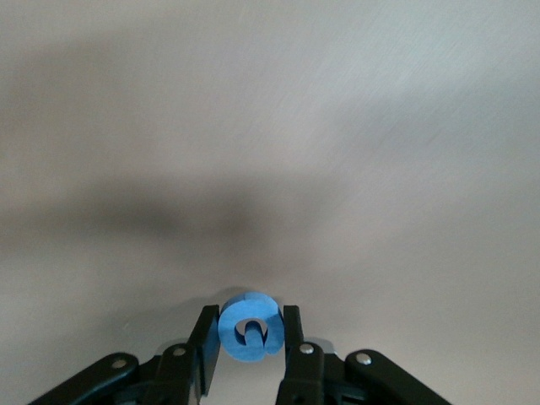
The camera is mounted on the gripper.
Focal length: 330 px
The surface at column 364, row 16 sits 0.15 m from the camera.
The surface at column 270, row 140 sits 0.16 m from the camera.
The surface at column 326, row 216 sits 0.16 m from the camera.
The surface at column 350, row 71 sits 0.15 m from the camera.
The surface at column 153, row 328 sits 0.18 m from the camera.
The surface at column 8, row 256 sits 0.17 m from the camera.
